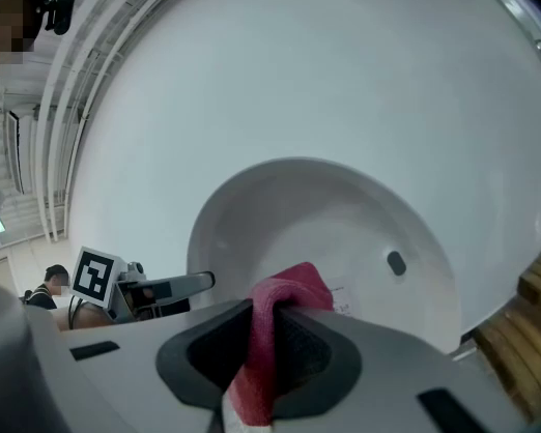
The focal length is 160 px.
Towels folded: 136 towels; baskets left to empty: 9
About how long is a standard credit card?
A standard credit card is about 8.6 cm long.
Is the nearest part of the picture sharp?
No, the nearest part of the picture looks a bit blurry.
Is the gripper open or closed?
The gripper is closed on a piece of red cloth.
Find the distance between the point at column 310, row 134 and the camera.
16.5 inches
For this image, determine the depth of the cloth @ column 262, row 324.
3.5 inches
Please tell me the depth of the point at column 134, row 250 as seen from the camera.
24.0 inches
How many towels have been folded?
136 towels have been folded.
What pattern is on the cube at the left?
Black and white square marker
